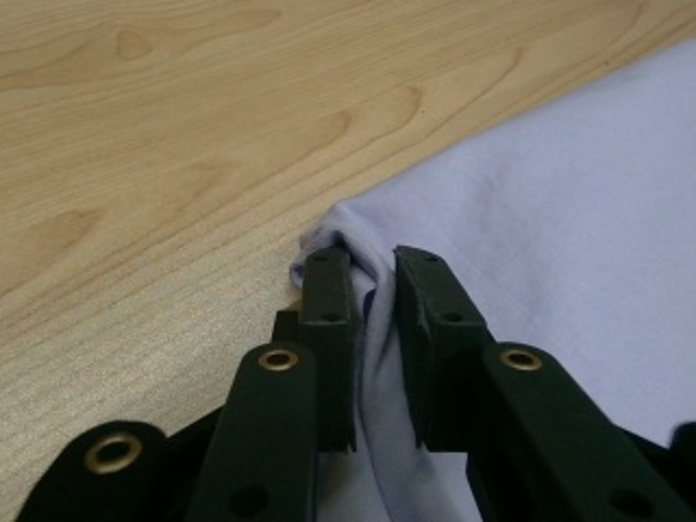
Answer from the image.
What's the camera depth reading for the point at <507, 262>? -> about 129 mm
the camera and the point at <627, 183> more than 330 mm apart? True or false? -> false
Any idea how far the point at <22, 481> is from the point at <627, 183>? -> about 193 mm
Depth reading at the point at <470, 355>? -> about 76 mm
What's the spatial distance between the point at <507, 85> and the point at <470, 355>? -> about 147 mm
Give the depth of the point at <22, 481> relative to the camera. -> about 82 mm
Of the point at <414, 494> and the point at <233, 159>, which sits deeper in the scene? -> the point at <233, 159>
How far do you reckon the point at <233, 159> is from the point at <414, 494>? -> about 98 mm
